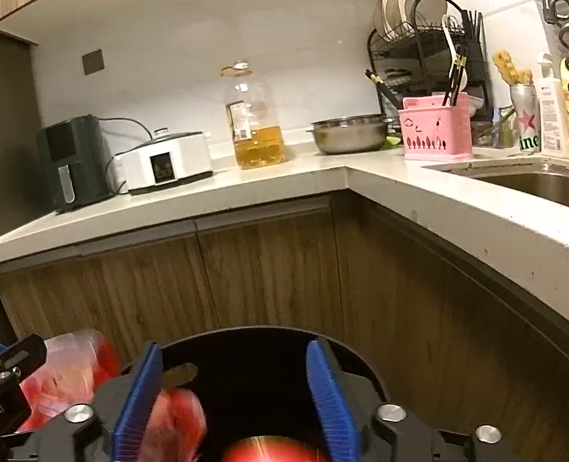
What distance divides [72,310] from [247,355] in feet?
2.16

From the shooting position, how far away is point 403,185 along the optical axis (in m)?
0.43

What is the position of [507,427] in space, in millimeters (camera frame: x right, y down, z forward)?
(240, 189, 257)

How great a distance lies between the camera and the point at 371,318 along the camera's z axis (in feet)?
2.51

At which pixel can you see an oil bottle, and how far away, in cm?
[254, 121], 99.9 cm

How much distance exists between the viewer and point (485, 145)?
0.85 m

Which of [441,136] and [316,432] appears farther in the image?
[441,136]

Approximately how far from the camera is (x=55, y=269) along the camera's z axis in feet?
2.30

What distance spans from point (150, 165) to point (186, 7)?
0.70 m

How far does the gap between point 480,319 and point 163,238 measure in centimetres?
62.6

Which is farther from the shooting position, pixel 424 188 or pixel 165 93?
pixel 165 93

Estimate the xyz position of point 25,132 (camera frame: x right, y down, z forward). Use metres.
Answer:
(-0.922, -0.392, 0.963)

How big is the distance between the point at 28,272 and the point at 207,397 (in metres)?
0.69

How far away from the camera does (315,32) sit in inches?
45.52

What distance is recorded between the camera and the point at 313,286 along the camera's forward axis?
787 millimetres

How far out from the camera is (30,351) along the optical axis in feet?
0.42

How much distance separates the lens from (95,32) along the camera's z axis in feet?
3.41

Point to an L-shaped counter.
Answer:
(495, 220)

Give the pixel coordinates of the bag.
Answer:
(166, 446)
